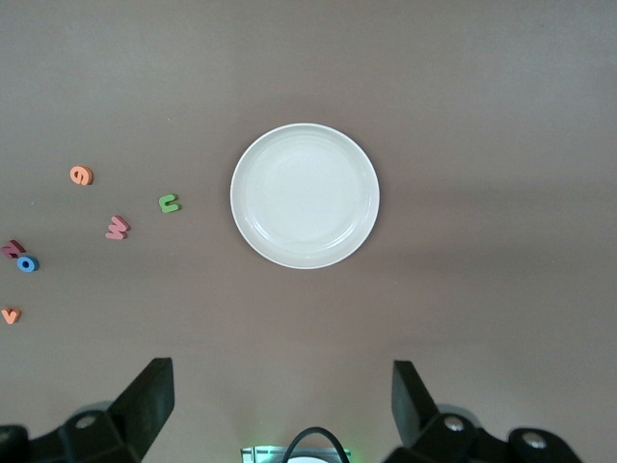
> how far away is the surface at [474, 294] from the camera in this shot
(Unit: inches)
~21.9 inches
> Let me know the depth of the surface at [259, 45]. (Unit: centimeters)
~46.0 centimeters
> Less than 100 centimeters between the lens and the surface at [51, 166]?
yes
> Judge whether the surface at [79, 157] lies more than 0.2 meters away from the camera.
yes
